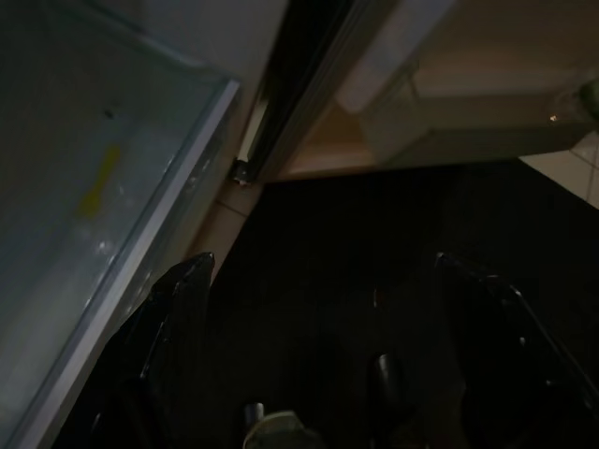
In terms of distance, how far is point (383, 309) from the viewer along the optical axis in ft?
2.381

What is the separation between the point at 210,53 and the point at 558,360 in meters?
0.346

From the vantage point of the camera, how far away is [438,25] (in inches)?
11.43

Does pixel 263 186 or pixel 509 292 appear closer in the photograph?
pixel 509 292

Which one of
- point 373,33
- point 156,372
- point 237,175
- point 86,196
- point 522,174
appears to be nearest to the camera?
point 156,372

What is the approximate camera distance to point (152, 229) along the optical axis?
0.308 metres

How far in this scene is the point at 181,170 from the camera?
0.331 metres

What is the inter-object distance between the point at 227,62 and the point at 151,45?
66 mm

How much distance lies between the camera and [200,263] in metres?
0.102

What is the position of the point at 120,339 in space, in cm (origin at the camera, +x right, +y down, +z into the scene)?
(-3.5, 2.2, 7.3)

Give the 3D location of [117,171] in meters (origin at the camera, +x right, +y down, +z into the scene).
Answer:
(-0.220, -0.061, 0.450)

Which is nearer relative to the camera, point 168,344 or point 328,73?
point 168,344

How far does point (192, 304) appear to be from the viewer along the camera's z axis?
3.50 inches

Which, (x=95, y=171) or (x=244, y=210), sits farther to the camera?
(x=244, y=210)

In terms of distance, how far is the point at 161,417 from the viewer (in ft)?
0.224

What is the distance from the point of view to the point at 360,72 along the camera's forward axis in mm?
342

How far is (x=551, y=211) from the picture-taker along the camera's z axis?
89.4 cm

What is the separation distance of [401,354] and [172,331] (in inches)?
27.70

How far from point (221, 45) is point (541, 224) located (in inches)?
33.23

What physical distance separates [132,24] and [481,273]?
335mm

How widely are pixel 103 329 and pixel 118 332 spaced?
244 mm

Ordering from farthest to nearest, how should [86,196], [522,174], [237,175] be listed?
[522,174], [237,175], [86,196]

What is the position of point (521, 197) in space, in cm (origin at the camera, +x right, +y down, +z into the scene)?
(50.9, -5.9, 88.2)
